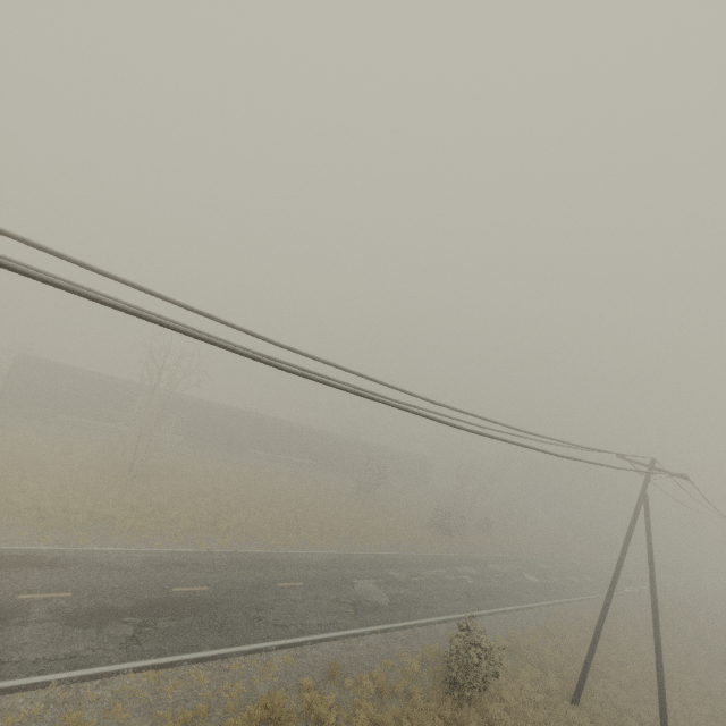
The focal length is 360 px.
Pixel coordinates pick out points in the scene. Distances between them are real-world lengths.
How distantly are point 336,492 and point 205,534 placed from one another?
66.9ft

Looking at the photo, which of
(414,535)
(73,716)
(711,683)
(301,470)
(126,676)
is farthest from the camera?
(301,470)

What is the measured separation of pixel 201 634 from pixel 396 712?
308 inches

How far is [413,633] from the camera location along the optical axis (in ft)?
61.5

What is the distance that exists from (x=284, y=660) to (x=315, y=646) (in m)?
1.77

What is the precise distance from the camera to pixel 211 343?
4.28m

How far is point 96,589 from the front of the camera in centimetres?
1418

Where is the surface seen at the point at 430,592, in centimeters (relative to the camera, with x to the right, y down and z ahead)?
(436, 1484, 2345)

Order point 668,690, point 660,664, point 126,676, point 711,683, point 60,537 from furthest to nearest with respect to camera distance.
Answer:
point 711,683 → point 668,690 → point 60,537 → point 660,664 → point 126,676

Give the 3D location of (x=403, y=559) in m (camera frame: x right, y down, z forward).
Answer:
(3.06, 14.94, 27.56)

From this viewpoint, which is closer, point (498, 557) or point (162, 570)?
point (162, 570)

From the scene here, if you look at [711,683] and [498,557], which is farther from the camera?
[498,557]

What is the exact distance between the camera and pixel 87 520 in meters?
19.4

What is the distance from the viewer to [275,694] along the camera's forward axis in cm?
1242

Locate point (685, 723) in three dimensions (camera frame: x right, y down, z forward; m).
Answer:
(16.36, 18.26, 18.41)

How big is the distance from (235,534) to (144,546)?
18.7ft

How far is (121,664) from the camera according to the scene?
11.5 meters

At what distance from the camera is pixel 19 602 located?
12.4 metres

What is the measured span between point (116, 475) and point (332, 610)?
18530 mm

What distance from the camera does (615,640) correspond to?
2530 centimetres

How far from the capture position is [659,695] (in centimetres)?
1495

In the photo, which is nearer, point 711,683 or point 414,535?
point 711,683
